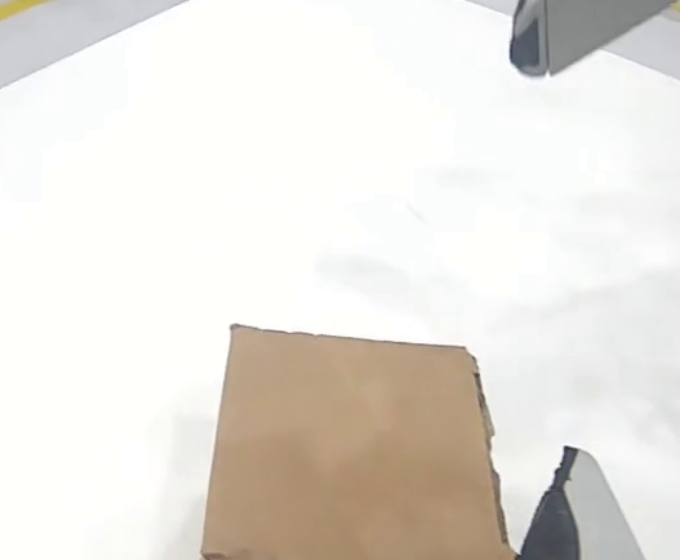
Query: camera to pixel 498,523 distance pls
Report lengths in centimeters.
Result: The camera is 15.8 cm from pixel 498,523.
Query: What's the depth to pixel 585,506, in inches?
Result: The camera is 3.9 in from pixel 585,506.
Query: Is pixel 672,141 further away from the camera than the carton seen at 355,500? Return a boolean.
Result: True
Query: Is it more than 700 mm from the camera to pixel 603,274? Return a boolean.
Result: False
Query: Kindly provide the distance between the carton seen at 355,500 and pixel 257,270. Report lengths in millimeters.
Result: I'd say 202 mm.
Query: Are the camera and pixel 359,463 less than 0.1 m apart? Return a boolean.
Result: False
